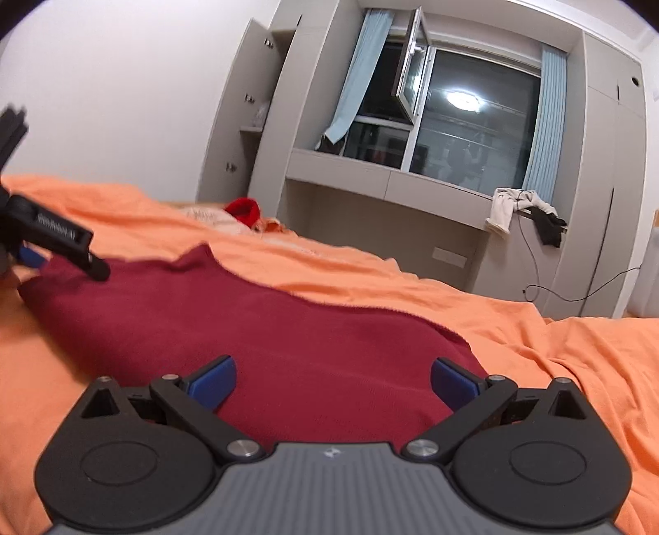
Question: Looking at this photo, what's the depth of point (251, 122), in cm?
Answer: About 212.8cm

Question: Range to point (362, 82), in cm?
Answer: About 201.6cm

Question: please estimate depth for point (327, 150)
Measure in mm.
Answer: About 2009mm

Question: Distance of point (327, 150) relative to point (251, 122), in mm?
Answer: About 713mm

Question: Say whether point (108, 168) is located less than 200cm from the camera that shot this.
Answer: Yes

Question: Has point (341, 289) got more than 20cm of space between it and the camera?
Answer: Yes

